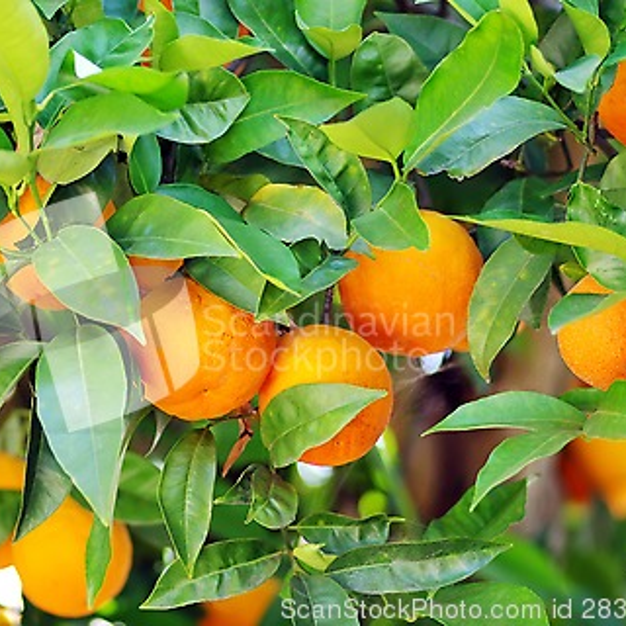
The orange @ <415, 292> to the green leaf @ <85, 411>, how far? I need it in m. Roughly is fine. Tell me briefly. Close to 0.25 m.
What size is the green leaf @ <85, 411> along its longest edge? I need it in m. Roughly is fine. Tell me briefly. close to 0.09 m
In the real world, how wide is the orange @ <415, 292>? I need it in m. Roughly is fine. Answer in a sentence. That'd be about 0.08 m.
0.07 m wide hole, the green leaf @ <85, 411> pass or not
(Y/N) Y
